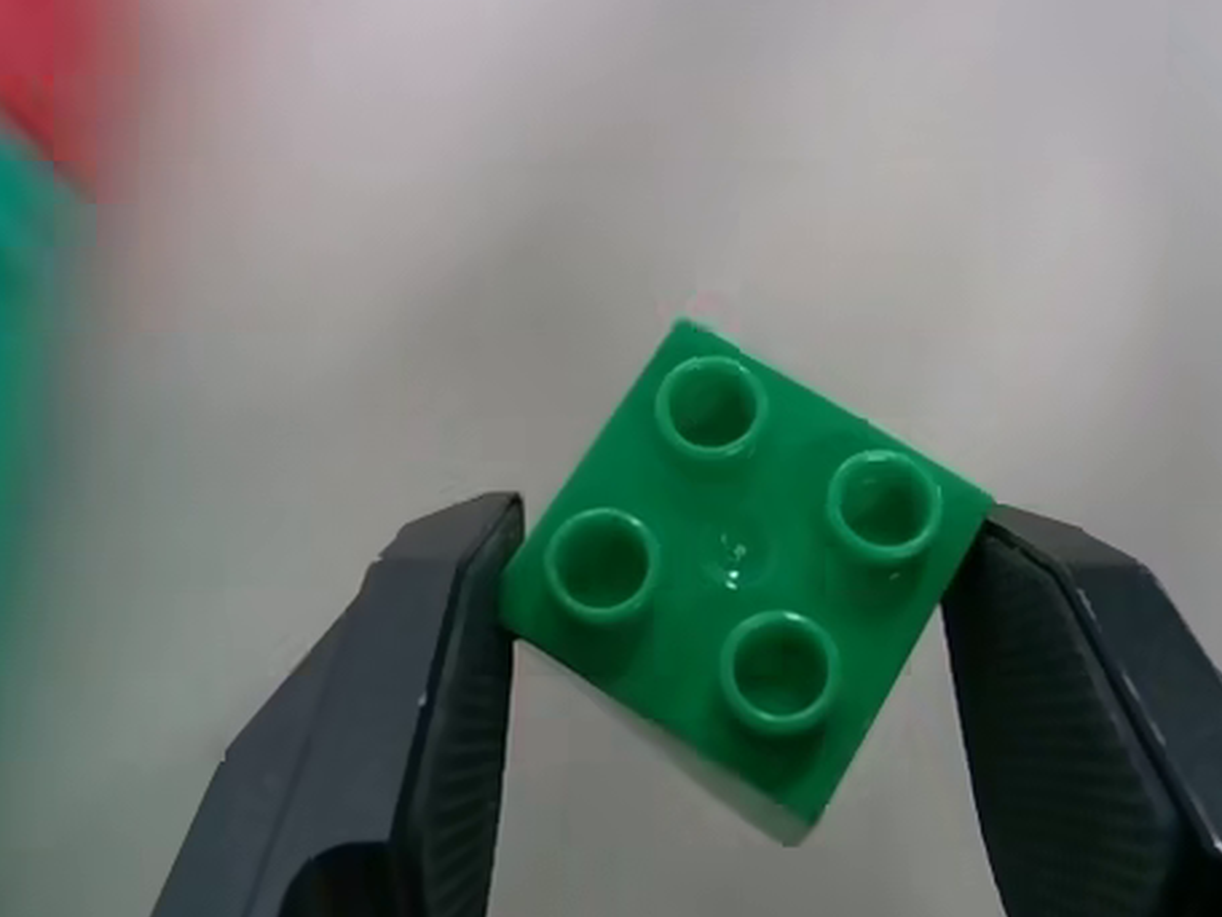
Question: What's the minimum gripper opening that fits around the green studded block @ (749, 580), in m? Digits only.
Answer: 0.032

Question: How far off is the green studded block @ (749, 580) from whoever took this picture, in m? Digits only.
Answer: 0.087

